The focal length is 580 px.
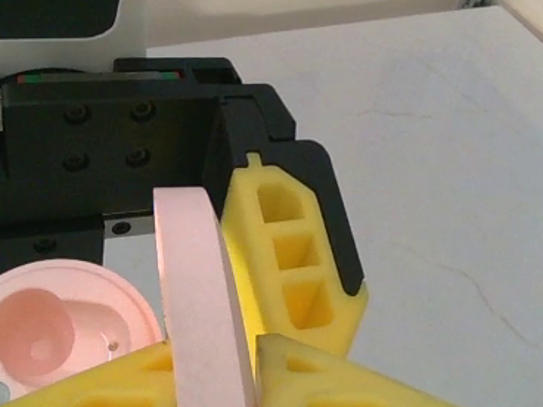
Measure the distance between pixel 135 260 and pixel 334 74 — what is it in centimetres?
34.6

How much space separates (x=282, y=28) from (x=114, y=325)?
77.5 centimetres

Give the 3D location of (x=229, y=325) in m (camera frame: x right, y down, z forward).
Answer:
(-0.005, 0.014, 0.068)

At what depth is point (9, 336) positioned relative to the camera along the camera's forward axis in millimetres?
101

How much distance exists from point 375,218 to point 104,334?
1.532ft

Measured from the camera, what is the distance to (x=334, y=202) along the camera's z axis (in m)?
0.14

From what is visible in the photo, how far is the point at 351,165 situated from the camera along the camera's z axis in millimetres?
599

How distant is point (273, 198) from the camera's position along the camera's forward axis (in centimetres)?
13.7

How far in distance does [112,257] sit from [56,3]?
0.42 meters

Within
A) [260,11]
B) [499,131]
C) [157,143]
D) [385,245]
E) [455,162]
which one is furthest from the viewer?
[260,11]

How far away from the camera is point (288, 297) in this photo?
126mm

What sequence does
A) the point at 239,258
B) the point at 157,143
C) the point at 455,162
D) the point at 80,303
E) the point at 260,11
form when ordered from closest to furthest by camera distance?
the point at 80,303 < the point at 239,258 < the point at 157,143 < the point at 455,162 < the point at 260,11

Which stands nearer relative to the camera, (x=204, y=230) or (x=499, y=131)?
(x=204, y=230)

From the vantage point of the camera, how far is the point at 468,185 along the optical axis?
0.59 m

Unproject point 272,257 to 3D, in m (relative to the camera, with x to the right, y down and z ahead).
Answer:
(0.000, 0.011, 0.126)

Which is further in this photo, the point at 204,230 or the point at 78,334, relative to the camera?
the point at 78,334

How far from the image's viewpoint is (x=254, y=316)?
0.12 meters

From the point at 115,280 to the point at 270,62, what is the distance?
63.4 centimetres

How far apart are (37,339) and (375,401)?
64 mm

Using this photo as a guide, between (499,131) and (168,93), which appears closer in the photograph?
(168,93)

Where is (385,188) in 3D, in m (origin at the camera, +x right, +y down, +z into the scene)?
(0.111, -0.016, 0.582)

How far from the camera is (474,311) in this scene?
1.630 feet

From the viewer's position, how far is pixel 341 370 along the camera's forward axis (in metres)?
0.08
